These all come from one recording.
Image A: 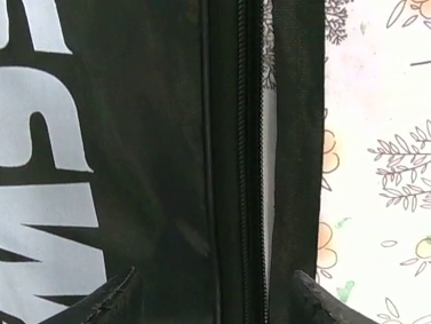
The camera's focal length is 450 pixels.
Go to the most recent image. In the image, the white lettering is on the left.
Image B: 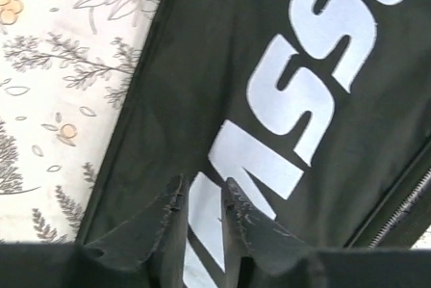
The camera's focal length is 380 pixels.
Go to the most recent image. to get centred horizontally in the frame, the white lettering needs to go left.
